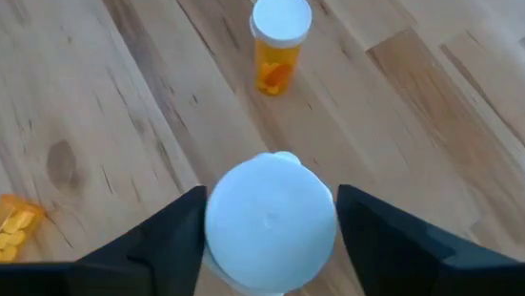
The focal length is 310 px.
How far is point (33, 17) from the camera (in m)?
0.21
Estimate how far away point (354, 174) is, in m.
0.18
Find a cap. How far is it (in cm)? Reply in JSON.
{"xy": [269, 222], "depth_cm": 9.1}
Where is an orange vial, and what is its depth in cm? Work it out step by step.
Pixel: (277, 43)
Edge pixels: (251, 33), (299, 50)
Size in the image = √((299 − 251)² + (50 − 33)²) = 51 px
Real size ≈ 2.3 cm
Distance = focal length × real size ÷ size in the image = 310 × 2.3 ÷ 51 = 14.0 cm
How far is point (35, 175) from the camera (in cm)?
17.7
